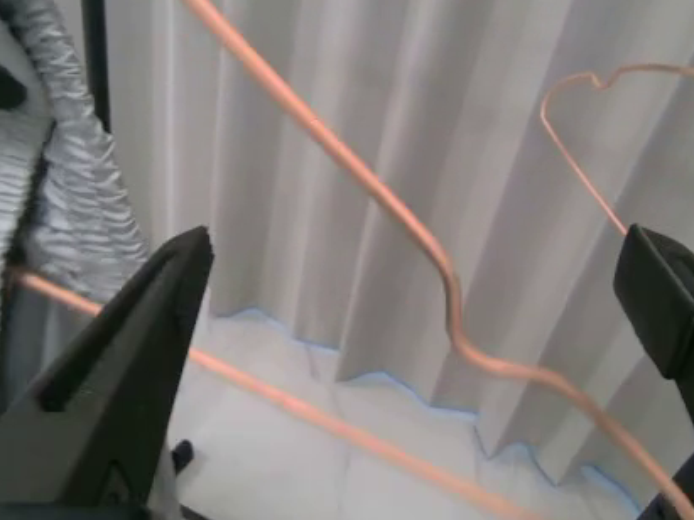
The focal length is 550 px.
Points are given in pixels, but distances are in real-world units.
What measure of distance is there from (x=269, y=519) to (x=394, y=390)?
0.473 metres

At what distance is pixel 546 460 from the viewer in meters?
1.276

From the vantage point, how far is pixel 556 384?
1.144 meters

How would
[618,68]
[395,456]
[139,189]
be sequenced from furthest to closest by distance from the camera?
[139,189] > [395,456] > [618,68]

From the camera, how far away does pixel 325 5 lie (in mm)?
1087

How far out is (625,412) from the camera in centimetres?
116.3

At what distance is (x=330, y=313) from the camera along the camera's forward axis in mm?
1471

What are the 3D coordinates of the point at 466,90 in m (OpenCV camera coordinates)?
(0.228, -0.322, 1.030)

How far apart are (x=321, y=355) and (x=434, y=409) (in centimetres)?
33.6

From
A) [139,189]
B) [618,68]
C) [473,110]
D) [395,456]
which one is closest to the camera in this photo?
[618,68]

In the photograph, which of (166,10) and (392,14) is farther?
(166,10)

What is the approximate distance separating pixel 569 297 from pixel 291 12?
2.645ft

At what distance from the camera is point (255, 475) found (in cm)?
119.0

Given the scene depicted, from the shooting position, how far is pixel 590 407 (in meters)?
1.112

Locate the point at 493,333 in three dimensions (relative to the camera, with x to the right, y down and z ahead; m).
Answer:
(0.343, 0.171, 1.264)

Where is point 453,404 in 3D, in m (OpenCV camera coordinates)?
(0.276, 0.374, 1.408)

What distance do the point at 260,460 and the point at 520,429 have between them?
0.599 m

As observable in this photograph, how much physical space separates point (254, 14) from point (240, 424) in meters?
0.905

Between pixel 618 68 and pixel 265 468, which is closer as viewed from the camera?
pixel 618 68

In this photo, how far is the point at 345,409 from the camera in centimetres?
137.4

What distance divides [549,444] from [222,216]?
96.3 centimetres

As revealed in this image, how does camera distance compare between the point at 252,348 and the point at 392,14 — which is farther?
the point at 252,348

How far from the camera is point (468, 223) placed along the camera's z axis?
116.7 centimetres
